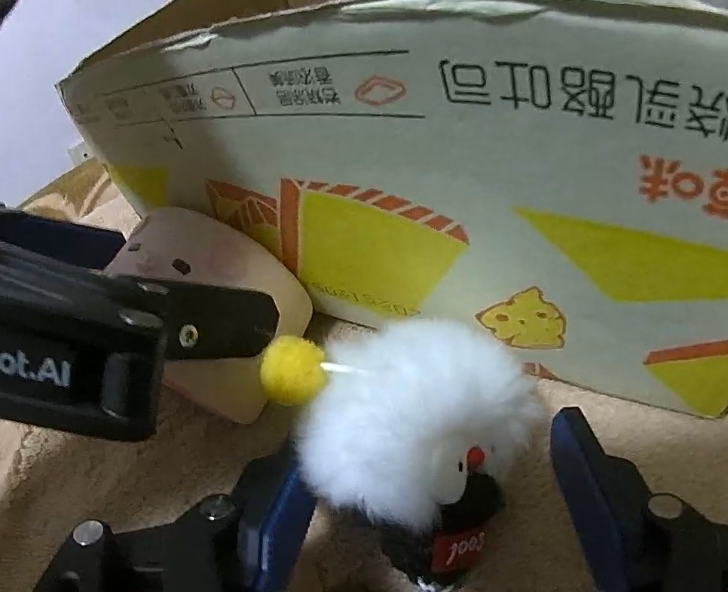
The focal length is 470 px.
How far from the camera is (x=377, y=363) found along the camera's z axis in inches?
3.96

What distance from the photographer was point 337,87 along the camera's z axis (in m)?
0.081

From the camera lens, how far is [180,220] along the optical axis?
0.147 metres

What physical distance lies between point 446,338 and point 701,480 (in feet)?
0.275

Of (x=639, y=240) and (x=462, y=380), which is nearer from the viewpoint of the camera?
(x=639, y=240)

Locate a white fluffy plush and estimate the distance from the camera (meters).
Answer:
[414,415], 0.089 meters

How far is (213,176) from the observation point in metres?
0.130

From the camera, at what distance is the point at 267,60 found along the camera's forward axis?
0.082m

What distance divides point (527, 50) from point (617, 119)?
0.017 meters

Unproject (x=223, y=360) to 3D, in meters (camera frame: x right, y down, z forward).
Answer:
(-0.042, 0.019, 0.132)

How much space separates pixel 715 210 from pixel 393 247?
75mm

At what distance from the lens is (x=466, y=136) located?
7.6 centimetres

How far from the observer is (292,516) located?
8.1cm

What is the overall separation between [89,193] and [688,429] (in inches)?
17.21

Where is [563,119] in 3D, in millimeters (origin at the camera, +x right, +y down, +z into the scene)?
(30, -28, 63)

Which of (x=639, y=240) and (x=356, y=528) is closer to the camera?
(x=639, y=240)

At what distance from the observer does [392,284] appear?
0.130 metres

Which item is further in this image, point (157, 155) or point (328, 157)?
point (157, 155)
